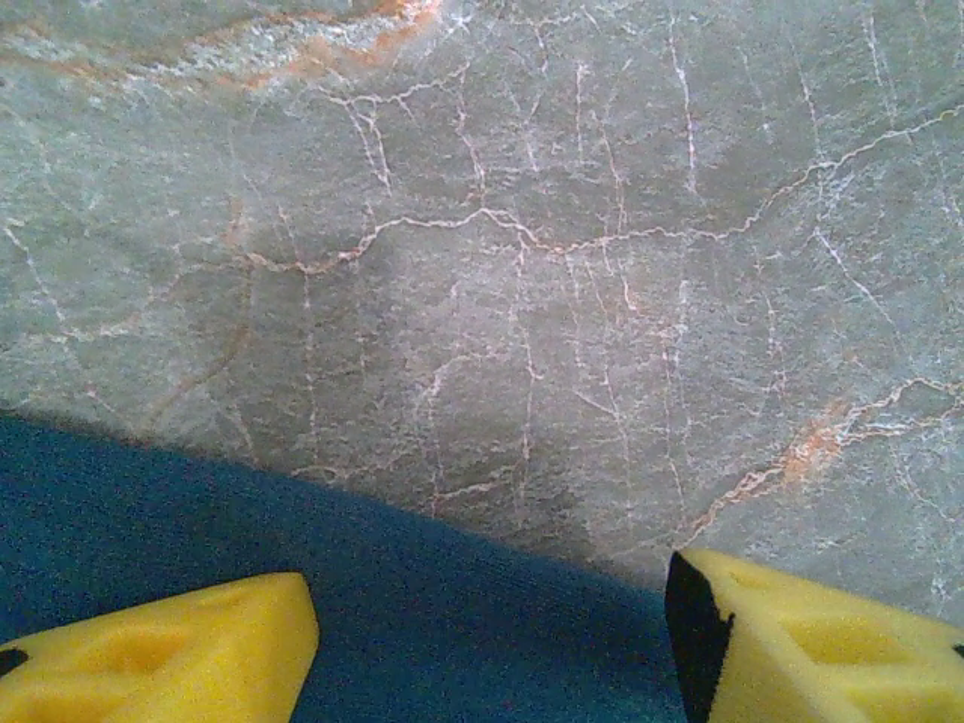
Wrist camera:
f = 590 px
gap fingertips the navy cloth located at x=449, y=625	1.1 centimeters
